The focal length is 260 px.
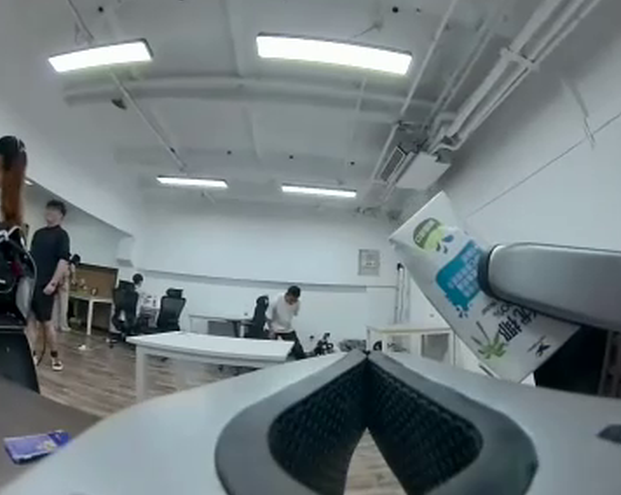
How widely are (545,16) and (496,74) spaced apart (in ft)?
1.89

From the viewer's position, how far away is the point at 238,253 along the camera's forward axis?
5.23m

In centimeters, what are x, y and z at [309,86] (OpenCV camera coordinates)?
(-6.6, -181.2, 268.0)

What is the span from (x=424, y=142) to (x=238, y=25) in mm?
2476

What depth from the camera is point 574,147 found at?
126.1 cm

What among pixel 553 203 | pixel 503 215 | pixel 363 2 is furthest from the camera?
pixel 503 215

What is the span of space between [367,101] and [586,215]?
102.02 inches

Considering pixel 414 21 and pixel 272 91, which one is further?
pixel 272 91

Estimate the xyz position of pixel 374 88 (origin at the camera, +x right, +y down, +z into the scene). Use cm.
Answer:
(68.6, -186.7, 267.8)

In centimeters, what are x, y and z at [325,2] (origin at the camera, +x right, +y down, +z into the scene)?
(3.2, -224.4, 185.9)

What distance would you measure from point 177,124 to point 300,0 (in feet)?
8.52

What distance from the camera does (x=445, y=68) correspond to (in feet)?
7.34

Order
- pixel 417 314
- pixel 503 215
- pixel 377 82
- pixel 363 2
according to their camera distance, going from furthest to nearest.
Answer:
pixel 417 314 > pixel 377 82 > pixel 503 215 > pixel 363 2

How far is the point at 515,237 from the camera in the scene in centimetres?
199.1

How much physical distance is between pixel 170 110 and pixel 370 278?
4.47m

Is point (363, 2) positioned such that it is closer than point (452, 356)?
Yes

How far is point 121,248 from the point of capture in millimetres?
5089

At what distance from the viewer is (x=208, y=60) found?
2602 millimetres

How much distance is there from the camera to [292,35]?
5.127 ft

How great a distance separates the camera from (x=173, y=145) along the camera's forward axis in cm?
411.8

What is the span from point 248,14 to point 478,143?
2930 millimetres

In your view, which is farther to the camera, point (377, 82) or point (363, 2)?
point (377, 82)

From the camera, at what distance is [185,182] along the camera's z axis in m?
4.04
